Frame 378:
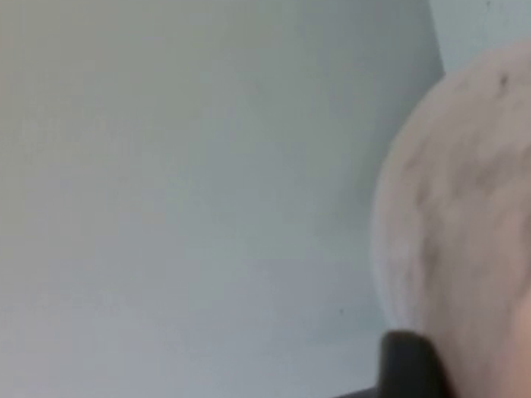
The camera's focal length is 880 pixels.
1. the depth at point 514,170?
About 0.12 metres.
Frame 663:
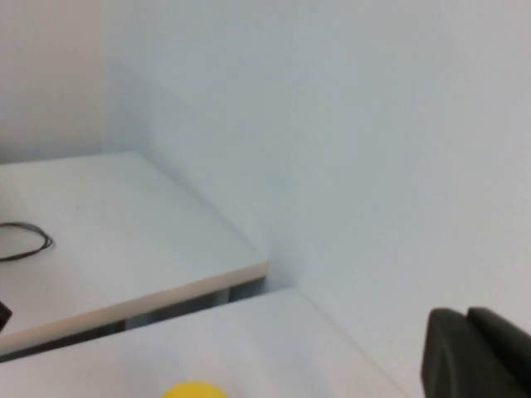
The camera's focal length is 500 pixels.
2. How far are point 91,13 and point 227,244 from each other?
About 0.76 metres.
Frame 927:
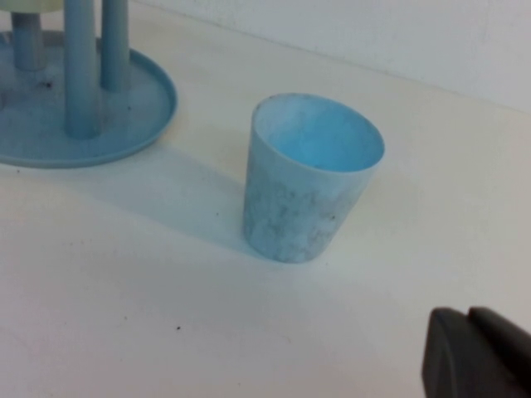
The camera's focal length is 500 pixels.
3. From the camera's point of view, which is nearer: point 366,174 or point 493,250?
Point 366,174.
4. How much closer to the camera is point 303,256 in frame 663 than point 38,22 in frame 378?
0.46 metres.
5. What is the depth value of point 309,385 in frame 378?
About 1.37 metres.
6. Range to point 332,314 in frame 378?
About 1.37 metres.
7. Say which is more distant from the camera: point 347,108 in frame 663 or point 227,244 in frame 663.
Point 227,244 in frame 663.
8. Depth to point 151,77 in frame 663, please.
About 1.25 metres.
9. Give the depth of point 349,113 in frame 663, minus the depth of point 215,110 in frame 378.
-0.61 metres.
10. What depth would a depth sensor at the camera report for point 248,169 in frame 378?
About 1.35 metres.
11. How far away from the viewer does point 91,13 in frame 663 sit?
About 1.35 metres.
